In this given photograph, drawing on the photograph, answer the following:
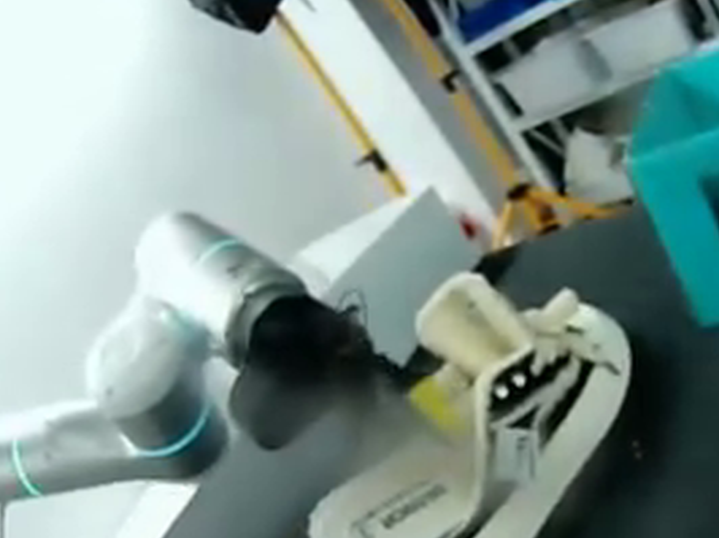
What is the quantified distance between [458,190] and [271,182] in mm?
904

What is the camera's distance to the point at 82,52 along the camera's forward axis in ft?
5.89

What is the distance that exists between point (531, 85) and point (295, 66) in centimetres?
101.2

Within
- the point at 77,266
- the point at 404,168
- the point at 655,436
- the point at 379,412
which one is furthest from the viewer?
the point at 404,168

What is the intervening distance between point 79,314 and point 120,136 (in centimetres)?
61.1

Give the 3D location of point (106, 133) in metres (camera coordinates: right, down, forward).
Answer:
(-0.889, -0.485, 1.812)

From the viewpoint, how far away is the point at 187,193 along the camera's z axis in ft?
6.39

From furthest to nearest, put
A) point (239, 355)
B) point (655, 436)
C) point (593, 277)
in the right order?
point (593, 277) → point (239, 355) → point (655, 436)

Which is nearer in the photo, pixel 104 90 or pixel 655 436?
pixel 655 436

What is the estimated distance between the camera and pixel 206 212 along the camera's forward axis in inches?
77.87

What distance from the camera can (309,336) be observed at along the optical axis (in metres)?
0.43

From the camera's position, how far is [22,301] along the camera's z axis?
1546mm

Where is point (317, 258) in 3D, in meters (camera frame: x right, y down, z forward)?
(-0.079, -0.021, 1.070)

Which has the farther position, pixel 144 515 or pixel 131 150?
pixel 131 150

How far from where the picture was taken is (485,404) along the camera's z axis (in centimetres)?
34.3

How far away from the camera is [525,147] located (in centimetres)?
258.4

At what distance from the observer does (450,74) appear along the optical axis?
222.9 centimetres

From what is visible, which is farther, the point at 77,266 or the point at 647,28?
the point at 647,28

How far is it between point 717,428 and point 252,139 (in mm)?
2043

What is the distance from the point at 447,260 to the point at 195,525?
53.0 cm

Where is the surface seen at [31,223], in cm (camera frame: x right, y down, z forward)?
(-105.9, -18.8, 161.0)

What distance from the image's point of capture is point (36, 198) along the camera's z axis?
1630 mm

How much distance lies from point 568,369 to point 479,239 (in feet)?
7.68
